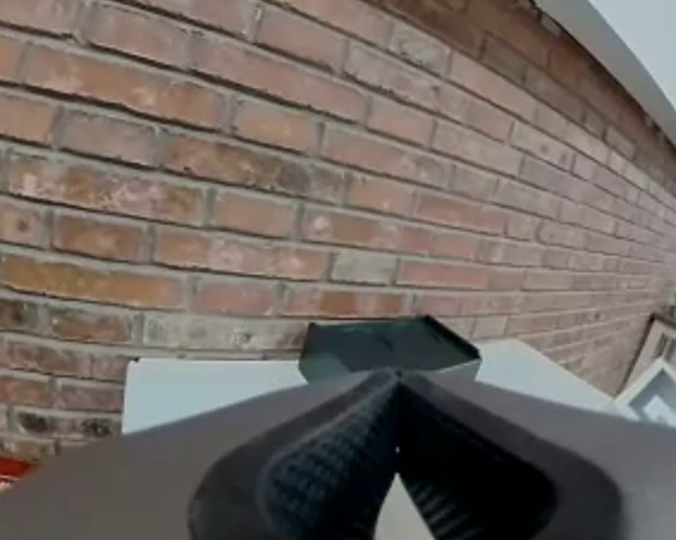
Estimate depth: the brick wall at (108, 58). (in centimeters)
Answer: 33.4 cm
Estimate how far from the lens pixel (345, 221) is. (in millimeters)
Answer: 526 mm
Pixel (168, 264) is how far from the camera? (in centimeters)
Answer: 45.4 cm
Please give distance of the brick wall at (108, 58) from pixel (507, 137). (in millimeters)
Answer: 639 mm
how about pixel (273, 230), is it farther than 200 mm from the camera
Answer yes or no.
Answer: Yes
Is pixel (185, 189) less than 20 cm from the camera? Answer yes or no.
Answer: No
